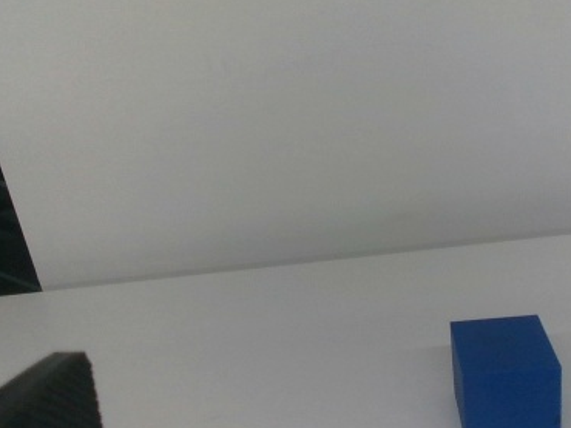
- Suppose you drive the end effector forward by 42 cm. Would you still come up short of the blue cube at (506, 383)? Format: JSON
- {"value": false}
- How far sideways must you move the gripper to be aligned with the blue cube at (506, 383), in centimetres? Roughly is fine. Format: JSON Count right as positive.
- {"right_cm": 8}
